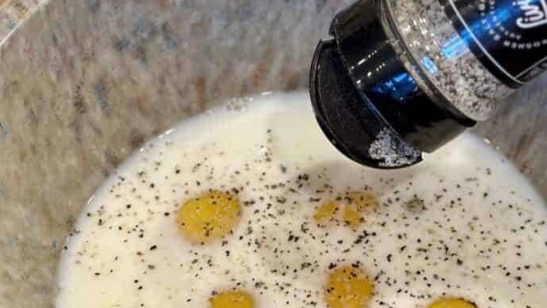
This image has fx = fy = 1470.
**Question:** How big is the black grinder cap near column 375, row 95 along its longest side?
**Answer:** That's around 5.4 centimeters.

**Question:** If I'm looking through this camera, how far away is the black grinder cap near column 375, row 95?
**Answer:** 47.6 centimeters from the camera.

